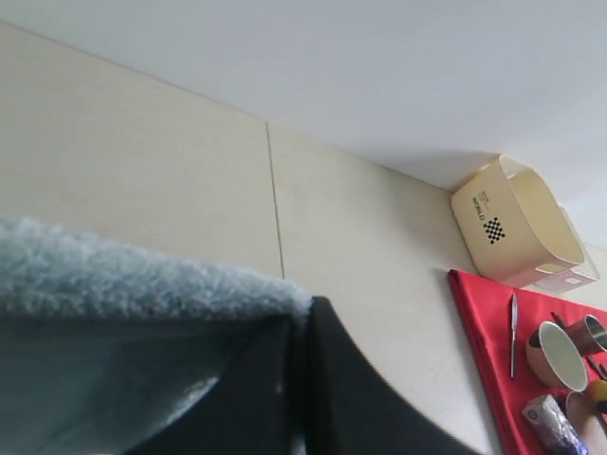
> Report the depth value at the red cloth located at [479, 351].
0.813m
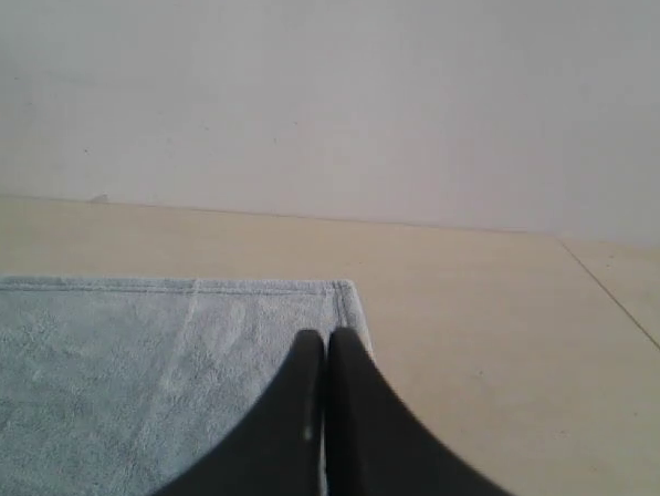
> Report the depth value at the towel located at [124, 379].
0.411m
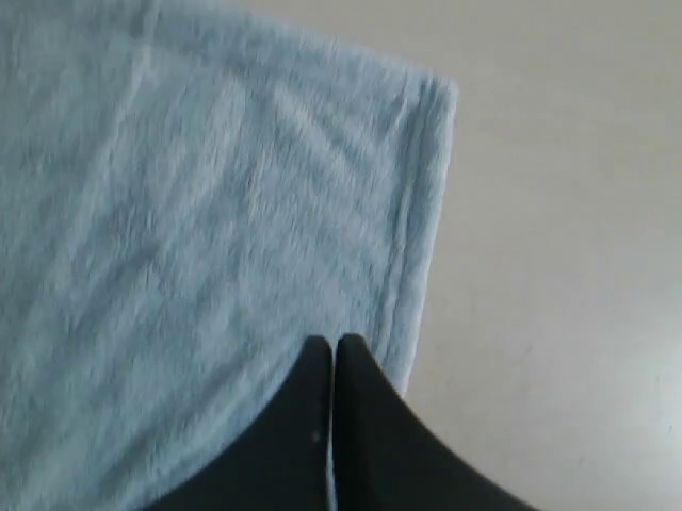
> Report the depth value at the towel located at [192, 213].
0.230m
